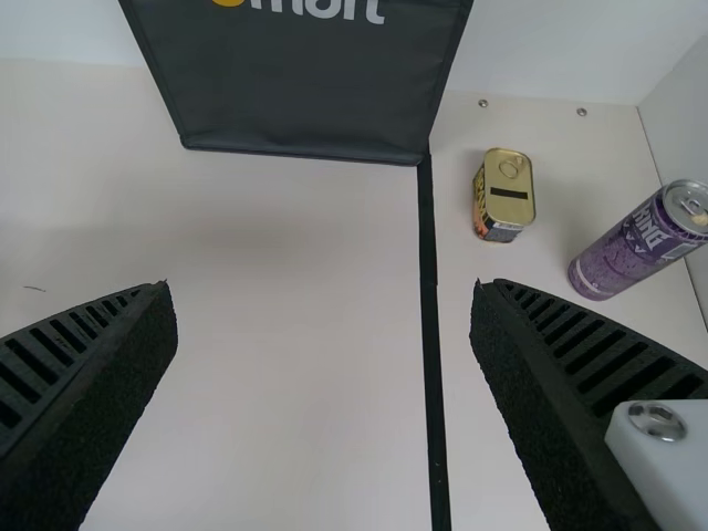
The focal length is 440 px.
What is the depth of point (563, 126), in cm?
59.2
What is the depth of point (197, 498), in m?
0.374
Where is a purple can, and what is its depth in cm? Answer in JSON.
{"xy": [635, 247], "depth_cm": 39.3}
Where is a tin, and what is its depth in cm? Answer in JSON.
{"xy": [505, 194], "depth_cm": 48.0}
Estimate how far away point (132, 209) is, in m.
0.488
